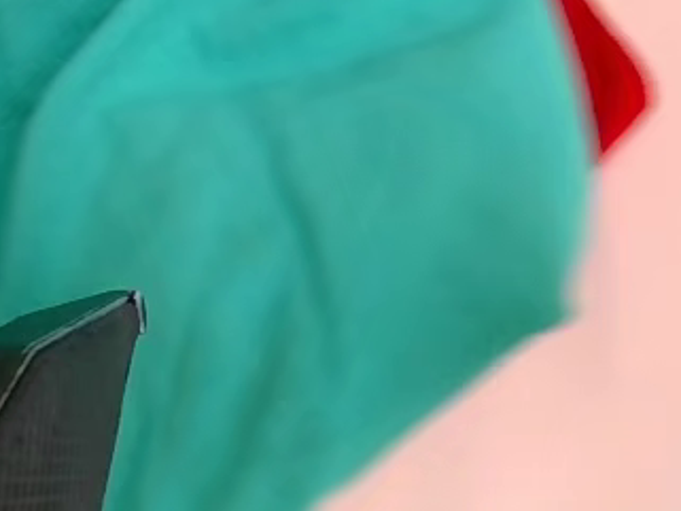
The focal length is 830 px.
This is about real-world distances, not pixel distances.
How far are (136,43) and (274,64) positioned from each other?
0.029 meters

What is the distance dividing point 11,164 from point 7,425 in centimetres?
10.4

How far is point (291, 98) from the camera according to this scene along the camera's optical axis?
0.605 ft

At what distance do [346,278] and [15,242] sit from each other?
6.5 centimetres

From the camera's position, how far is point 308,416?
16.9cm

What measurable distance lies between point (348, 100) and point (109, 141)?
0.176 feet

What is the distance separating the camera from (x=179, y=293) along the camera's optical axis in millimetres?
169

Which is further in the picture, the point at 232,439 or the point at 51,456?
the point at 232,439

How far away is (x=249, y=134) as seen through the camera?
0.180m

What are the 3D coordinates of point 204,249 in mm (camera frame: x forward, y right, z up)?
(173, -27, 1)

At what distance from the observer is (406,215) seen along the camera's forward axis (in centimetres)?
18.5

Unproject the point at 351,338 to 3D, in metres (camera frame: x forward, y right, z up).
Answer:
(0.175, 0.003, -0.017)

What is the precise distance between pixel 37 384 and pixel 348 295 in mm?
106

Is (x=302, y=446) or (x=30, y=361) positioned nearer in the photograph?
(x=30, y=361)

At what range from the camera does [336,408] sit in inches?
6.74

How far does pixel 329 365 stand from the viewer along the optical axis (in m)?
0.172

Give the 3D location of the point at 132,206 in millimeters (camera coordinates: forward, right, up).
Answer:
(168, -41, 10)

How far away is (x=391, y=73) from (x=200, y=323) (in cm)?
7.3

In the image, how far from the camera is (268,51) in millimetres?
182

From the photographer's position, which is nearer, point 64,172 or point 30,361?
point 30,361

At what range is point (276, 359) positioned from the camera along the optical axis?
170mm
